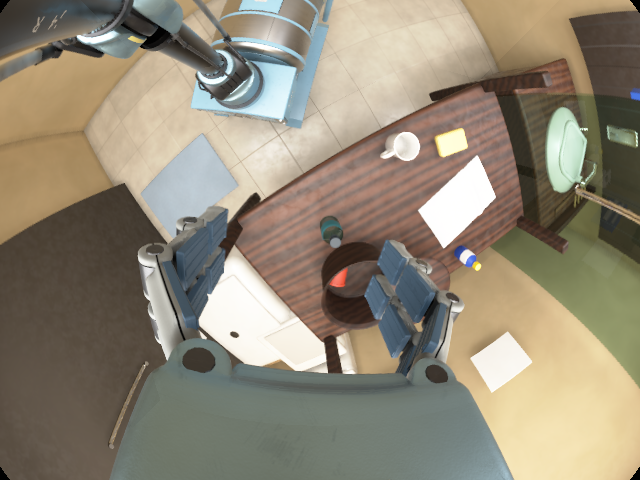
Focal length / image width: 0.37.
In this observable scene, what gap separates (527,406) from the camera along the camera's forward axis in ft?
2.345

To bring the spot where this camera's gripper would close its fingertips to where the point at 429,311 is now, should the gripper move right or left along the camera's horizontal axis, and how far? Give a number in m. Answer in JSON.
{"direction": "right", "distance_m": 0.064}

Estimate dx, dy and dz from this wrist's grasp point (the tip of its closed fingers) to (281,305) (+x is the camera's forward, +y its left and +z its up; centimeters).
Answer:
(140.1, 25.0, -43.0)

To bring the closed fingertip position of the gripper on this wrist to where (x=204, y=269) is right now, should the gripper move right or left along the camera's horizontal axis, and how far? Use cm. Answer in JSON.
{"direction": "left", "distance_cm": 5.5}

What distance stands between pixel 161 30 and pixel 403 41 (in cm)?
159.8

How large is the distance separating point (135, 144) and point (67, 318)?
1.272 metres

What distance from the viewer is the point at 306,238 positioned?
817 millimetres

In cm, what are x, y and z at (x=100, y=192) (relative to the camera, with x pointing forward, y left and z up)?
(109.6, 149.8, 32.4)

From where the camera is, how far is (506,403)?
0.823m

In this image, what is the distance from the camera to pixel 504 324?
1228 millimetres

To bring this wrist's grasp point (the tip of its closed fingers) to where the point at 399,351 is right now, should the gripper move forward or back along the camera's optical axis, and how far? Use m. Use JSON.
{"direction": "back", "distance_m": 0.033}

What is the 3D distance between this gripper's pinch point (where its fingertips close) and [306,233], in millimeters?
663

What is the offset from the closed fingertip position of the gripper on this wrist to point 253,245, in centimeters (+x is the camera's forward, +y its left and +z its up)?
(66.3, 22.3, -0.5)

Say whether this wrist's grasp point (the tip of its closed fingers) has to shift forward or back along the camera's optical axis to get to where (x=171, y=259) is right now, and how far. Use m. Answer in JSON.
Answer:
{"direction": "back", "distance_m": 0.069}

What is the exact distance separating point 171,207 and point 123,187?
1.547 ft

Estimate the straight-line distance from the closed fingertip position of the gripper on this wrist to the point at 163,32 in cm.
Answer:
47.6

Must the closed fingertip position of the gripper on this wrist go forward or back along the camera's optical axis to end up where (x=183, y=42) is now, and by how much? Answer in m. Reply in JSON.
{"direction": "forward", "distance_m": 0.085}

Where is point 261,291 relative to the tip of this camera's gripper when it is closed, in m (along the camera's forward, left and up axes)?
(1.300, 0.361, -0.313)

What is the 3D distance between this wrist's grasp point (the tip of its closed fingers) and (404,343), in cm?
7.8

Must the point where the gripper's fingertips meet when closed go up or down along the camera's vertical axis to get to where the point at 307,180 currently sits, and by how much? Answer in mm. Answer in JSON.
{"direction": "up", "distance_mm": 204}
